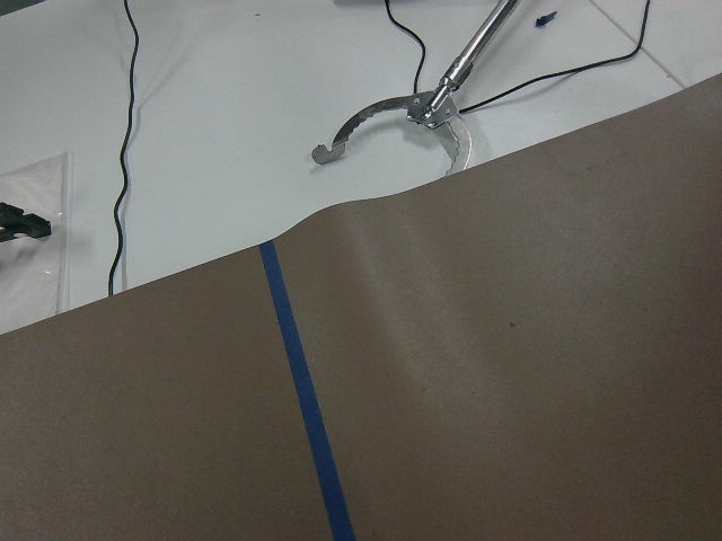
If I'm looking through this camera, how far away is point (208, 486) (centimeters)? 27.6 centimeters
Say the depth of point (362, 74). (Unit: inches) 23.3 inches
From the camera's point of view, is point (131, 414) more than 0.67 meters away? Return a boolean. False
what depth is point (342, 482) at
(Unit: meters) 0.265 meters
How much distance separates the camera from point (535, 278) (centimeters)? 30.6 centimeters
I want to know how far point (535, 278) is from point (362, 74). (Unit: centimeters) 37.7 centimeters
